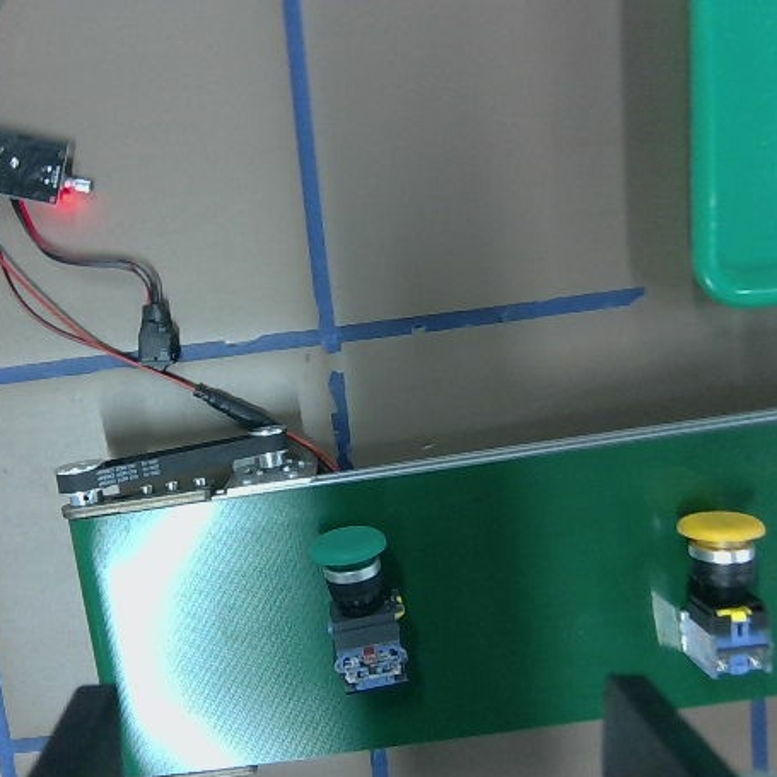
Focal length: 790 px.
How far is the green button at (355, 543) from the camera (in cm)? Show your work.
Physical size ≈ 3.8 cm
Edges: (310, 553), (384, 538)
Apparent size = √((384 − 310)² + (553 − 538)²) = 76 px
Depth = focal length × physical size ÷ apparent size = 790 × 3.8 ÷ 76 = 39.5 cm
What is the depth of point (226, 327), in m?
0.47
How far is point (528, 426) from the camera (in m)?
0.48
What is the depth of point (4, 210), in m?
0.47
